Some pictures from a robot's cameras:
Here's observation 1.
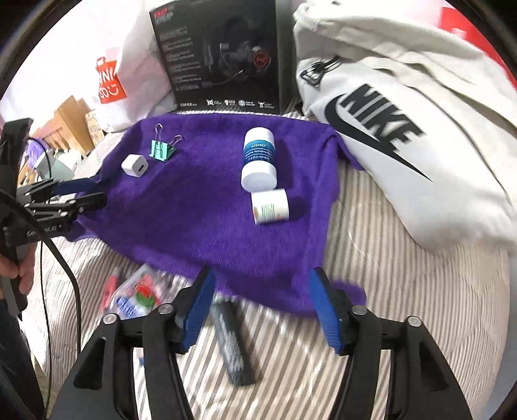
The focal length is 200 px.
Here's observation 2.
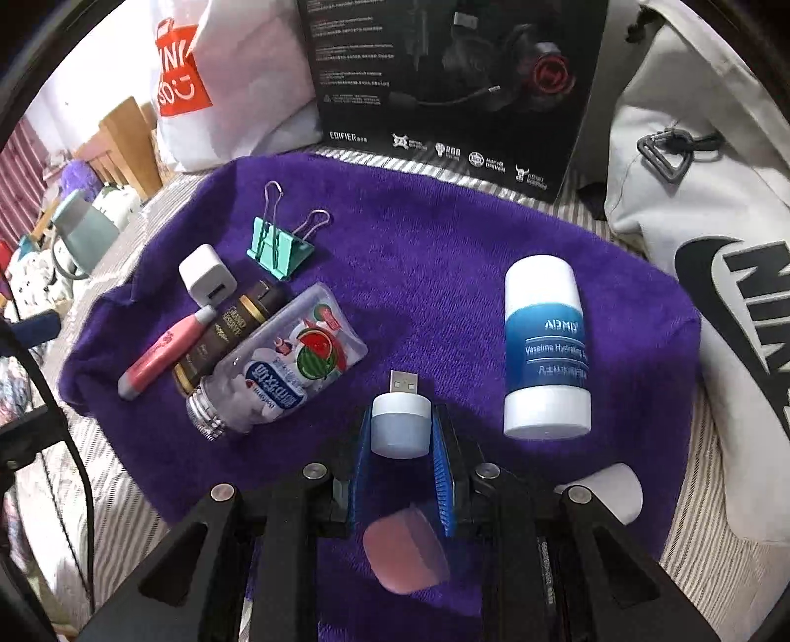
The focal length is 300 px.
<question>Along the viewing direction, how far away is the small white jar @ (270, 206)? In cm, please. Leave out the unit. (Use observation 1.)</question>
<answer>17.2</answer>
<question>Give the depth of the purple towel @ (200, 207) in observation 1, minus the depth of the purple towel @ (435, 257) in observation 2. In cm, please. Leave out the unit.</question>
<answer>4.6</answer>
